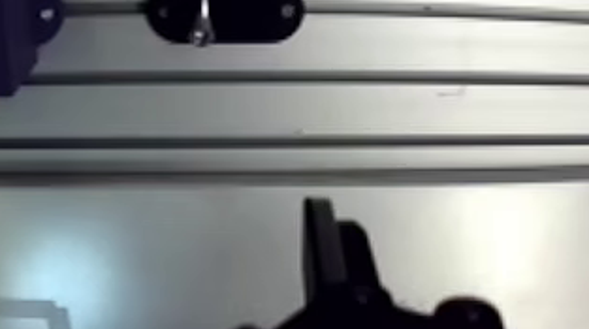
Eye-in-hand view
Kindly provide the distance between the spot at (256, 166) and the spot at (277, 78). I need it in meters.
about 0.069 m
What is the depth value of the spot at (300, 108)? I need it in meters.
about 0.516 m
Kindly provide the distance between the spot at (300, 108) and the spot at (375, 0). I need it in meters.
about 0.094 m
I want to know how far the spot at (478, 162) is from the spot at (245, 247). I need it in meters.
about 0.191 m
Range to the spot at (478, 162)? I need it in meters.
about 0.549 m
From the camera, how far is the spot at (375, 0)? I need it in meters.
about 0.488 m
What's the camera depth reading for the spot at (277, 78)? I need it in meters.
about 0.509 m
